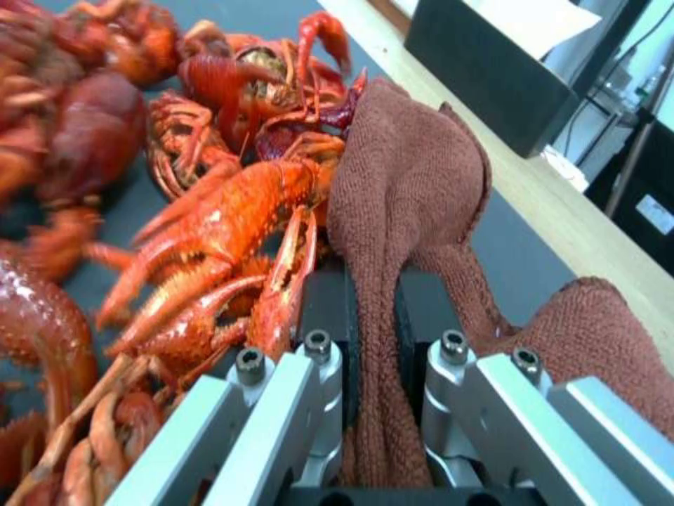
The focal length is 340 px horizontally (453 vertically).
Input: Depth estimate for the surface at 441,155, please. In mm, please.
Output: 148
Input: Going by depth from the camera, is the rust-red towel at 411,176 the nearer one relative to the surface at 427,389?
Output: No
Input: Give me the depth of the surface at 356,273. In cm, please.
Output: 11.5
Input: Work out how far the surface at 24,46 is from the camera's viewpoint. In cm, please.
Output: 15.5
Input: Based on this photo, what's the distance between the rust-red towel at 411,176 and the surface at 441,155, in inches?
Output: 0.7
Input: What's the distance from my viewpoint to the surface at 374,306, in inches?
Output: 4.3
